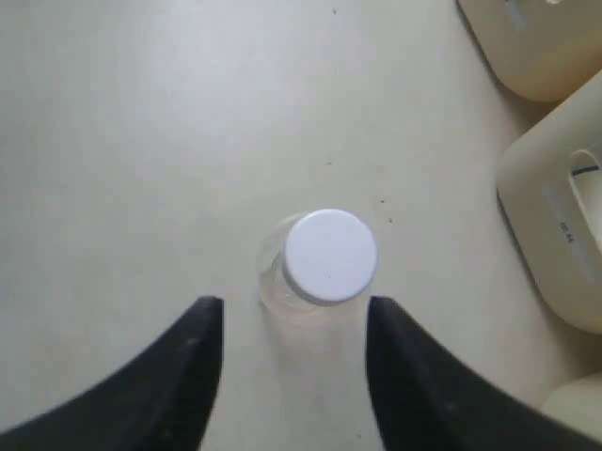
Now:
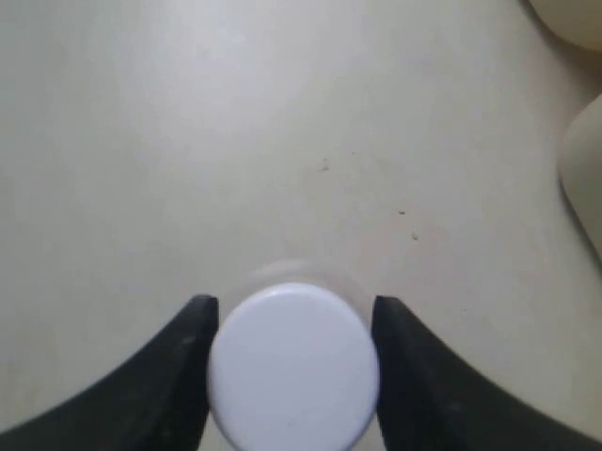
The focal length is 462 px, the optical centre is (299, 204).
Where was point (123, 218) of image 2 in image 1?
[178, 188]
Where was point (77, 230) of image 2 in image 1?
[142, 194]
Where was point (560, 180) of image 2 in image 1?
[501, 194]
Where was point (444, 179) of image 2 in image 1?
[419, 184]
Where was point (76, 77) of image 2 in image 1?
[148, 77]
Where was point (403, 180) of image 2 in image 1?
[390, 182]
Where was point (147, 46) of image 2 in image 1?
[205, 60]
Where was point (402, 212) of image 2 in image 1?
[387, 205]
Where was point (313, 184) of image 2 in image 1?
[324, 178]
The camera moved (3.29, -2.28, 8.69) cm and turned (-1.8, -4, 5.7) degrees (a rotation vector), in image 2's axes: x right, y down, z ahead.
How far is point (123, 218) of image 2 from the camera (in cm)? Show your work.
Same point in image 1: (178, 188)
Lens distortion: small
Without the rotation = (178, 188) rotated by (1.8, 4, -5.7) degrees = (210, 184)
Disparity in x = 210 - 123 = 87 px
Pixels from centre = 210 - 299 = -89 px
Depth = (focal length * move right - pixels from centre * move ahead) / disparity = (462 * 3.29 - (-89) * 8.69) / 87 = (1519.98 - (-773.41)) / 87 = 2293.39 / 87 = 26.4 cm
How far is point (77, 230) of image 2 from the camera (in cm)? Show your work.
Same point in image 1: (142, 194)
Lens distortion: small
Without the rotation = (142, 194) rotated by (1.8, 4, -5.7) degrees = (176, 194)
Disparity in x = 176 - 77 = 99 px
Pixels from centre = 176 - 299 = -123 px
Depth = (focal length * move right - pixels from centre * move ahead) / disparity = (462 * 3.29 - (-123) * 8.69) / 99 = (1519.98 - (-1068.87)) / 99 = 2588.85 / 99 = 26.1 cm
